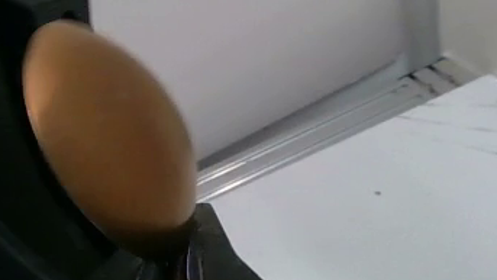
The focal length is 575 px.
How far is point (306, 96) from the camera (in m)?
0.817
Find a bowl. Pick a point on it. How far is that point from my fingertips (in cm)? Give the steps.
Where the fingertips would meet: at (182, 217), depth ~ 14.9 cm
Bowl: at (106, 131), depth ~ 11.3 cm
Forward = object depth - fingertip depth = 11.3 - 14.9 = -3.6 cm
Right of the fingertips ~ -1.4 cm
Down from the fingertips ~ -2.2 cm
Distance = sqrt(forward**2 + right**2 + down**2) = sqrt((-3.6)**2 + (-1.4)**2 + (-2.2)**2) = 4.4 cm
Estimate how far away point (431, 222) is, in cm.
54.0
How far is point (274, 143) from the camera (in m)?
0.719
